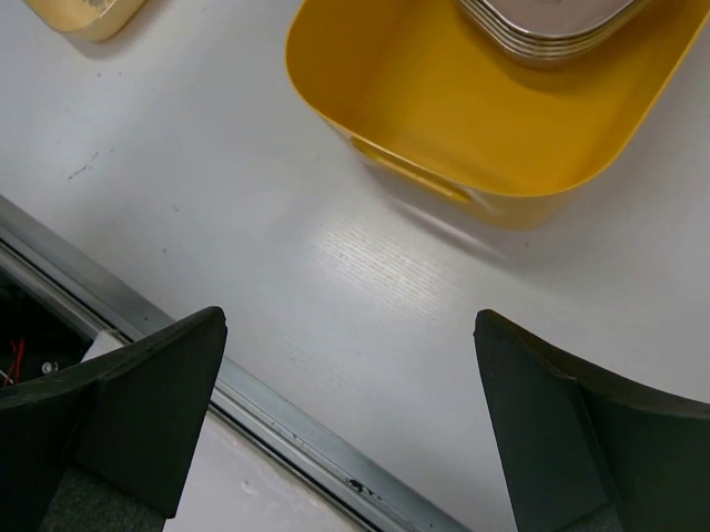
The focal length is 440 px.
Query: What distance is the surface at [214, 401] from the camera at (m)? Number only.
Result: 0.357
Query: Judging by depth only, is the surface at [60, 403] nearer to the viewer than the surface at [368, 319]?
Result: Yep
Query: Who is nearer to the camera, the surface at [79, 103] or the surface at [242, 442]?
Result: surface at [242, 442]
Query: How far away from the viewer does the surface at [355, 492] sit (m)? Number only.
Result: 0.322
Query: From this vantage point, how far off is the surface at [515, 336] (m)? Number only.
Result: 0.112
